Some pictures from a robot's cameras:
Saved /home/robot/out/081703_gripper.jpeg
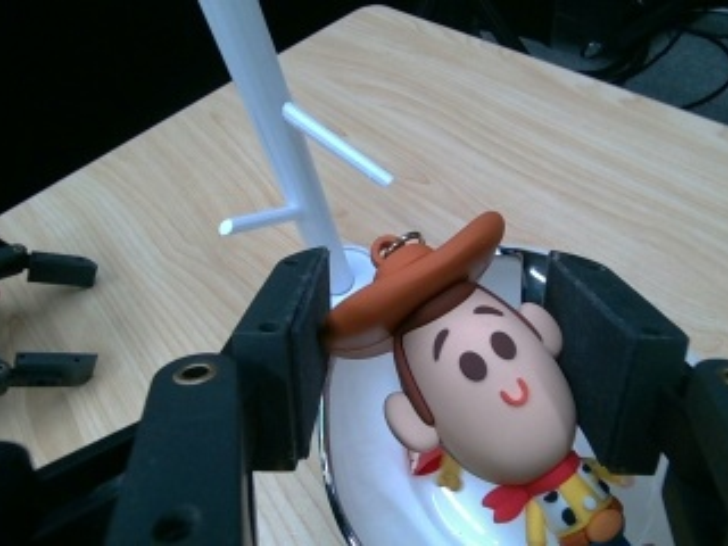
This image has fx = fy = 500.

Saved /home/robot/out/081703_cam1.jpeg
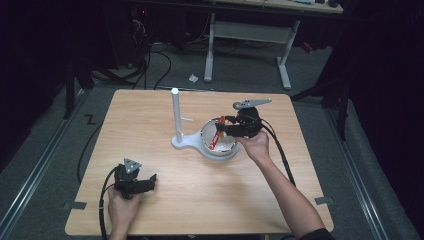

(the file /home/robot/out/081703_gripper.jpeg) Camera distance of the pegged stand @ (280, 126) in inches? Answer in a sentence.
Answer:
The range from the camera to the pegged stand @ (280, 126) is 8.4 in.
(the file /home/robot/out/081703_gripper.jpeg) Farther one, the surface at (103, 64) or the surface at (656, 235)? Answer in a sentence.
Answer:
In terms of distance to the camera, between the surface at (103, 64) and the surface at (656, 235) the larger belongs to the surface at (103, 64).
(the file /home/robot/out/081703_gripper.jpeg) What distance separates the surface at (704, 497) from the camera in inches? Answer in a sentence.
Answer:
The surface at (704, 497) lies at roughly 2.5 in from the camera.
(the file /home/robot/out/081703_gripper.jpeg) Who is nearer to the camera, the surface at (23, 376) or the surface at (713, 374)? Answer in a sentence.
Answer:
Of the two, the surface at (23, 376) and the surface at (713, 374), the one nearest the camera is the surface at (713, 374).
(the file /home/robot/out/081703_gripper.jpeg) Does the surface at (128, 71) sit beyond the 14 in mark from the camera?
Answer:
yes
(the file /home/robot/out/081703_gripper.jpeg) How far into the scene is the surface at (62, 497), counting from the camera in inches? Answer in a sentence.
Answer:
The scene depth at the surface at (62, 497) is 2.6 in.
